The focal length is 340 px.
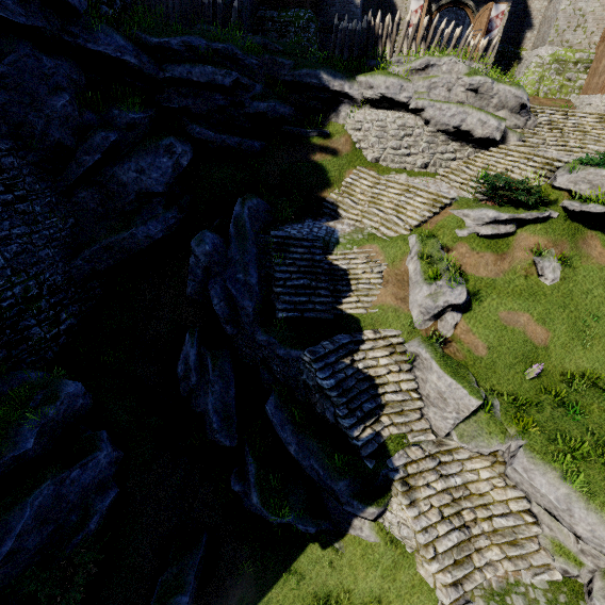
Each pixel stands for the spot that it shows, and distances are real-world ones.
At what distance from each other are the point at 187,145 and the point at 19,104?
18.2 ft

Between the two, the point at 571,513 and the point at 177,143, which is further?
the point at 177,143

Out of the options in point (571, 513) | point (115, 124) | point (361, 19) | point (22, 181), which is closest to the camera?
point (571, 513)

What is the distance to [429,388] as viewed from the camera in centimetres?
1172

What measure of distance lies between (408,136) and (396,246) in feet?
26.1

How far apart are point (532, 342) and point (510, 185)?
638 cm

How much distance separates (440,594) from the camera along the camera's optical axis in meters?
8.91

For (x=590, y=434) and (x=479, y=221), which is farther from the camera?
(x=479, y=221)

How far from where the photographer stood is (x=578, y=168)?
13.4 metres

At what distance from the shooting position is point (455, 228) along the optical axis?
14.5 meters

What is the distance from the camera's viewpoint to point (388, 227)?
1547 centimetres

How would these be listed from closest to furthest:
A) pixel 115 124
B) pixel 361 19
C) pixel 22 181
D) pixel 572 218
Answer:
pixel 22 181 → pixel 115 124 → pixel 572 218 → pixel 361 19

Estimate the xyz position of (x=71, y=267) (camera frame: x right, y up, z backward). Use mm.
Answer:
(-9091, 1358, -13332)

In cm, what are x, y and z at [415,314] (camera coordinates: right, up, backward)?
(429, -47, -1294)

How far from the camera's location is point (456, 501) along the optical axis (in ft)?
34.0

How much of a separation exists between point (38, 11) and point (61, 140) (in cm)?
344

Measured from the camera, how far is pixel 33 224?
11.8m

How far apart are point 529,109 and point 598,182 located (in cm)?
751

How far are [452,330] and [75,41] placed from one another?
16397 mm

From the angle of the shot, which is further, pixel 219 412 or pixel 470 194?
pixel 470 194

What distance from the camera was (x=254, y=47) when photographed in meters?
17.0

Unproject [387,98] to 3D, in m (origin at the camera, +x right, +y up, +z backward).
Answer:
(4.38, 10.52, -17.85)

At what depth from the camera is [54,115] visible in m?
11.1
